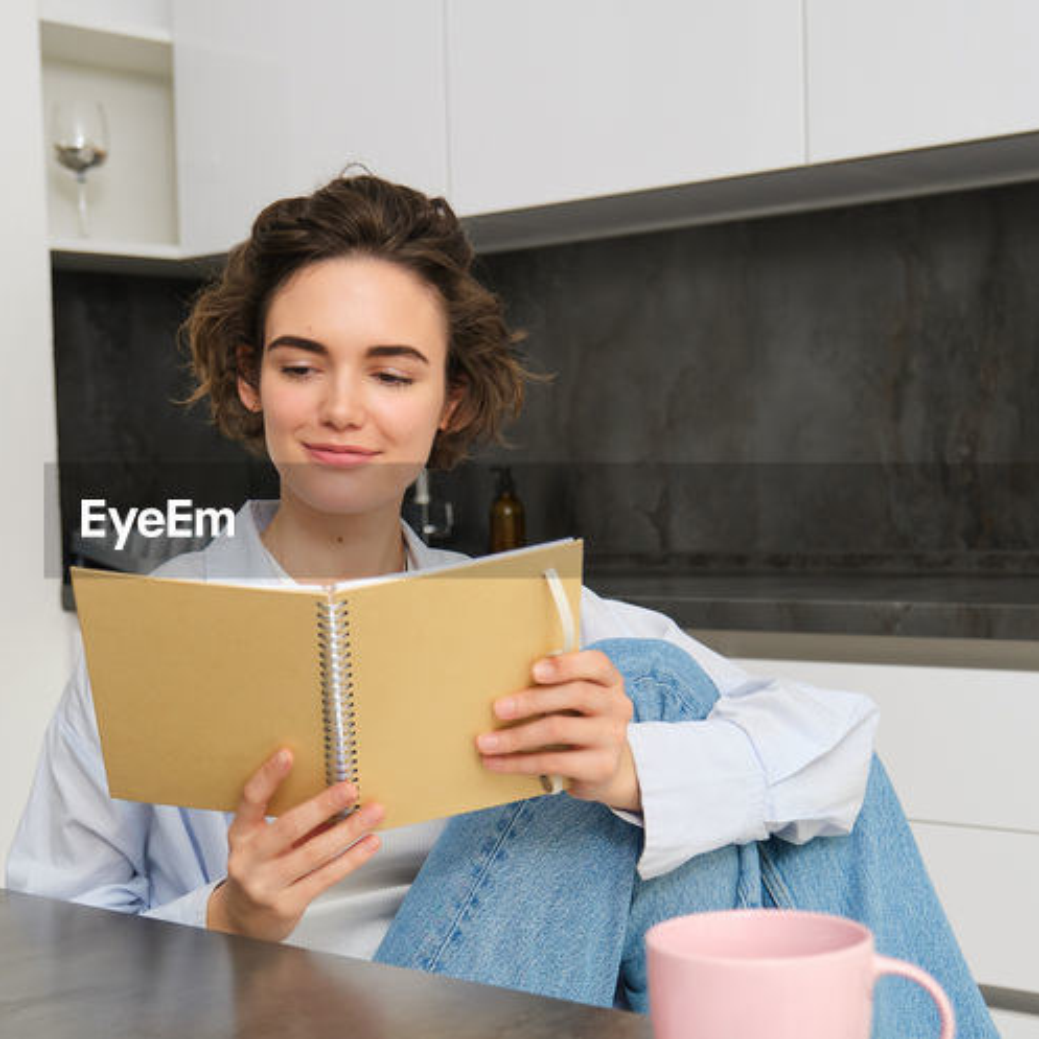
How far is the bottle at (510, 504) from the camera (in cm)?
307.2
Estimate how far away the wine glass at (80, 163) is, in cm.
288.5
